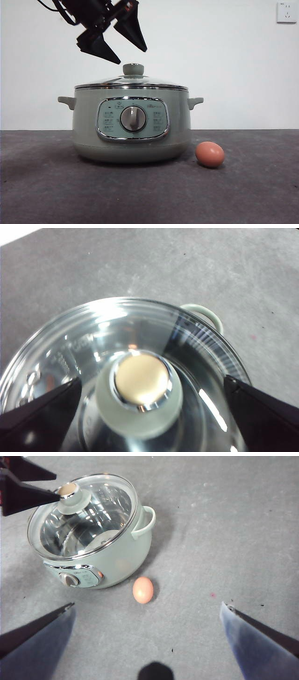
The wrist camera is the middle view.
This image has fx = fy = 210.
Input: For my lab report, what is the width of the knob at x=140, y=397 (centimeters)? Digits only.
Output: 6.9
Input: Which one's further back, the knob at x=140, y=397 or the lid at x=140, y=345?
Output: lid
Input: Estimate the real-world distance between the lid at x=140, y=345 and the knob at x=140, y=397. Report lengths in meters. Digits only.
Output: 0.140
